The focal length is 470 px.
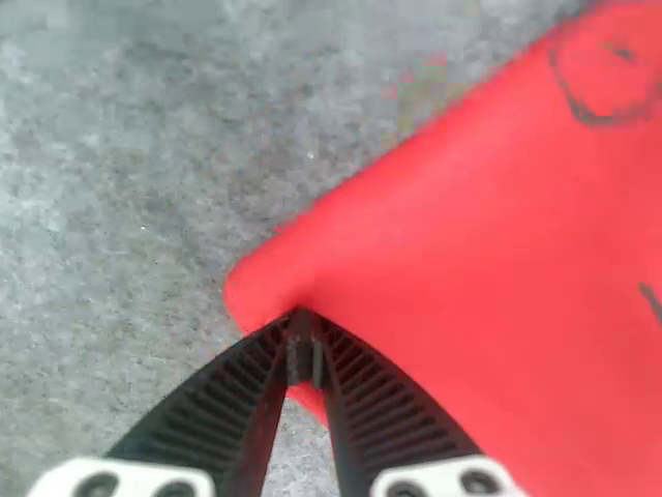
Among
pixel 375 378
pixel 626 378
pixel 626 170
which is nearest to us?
pixel 375 378

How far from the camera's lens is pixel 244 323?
14.8 cm

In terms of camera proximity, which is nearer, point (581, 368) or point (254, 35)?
point (254, 35)

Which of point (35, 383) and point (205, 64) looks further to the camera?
point (35, 383)

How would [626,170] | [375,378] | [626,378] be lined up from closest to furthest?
[375,378] → [626,170] → [626,378]

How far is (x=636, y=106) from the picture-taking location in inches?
5.31

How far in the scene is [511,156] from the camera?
0.435 feet

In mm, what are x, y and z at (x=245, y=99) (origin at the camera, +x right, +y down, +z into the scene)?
(-25, -40, 124)

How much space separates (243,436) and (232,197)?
0.072 metres

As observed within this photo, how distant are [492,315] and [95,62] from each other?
0.445ft

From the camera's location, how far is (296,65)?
0.121 metres

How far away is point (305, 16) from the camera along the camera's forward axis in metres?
0.116

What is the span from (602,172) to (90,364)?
17.8cm

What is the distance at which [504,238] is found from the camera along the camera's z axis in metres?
0.141

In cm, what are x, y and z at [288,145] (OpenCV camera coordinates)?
(-1.5, -2.9, 12.9)

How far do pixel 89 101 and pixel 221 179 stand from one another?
0.130 ft

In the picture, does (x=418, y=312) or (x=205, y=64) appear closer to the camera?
(x=205, y=64)

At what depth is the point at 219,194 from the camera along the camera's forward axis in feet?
0.447

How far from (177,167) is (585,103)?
0.386 feet

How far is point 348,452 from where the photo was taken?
0.278 feet

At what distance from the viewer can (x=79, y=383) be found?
167 mm

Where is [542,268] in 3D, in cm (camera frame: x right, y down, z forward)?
(6.3, 0.6, 14.6)
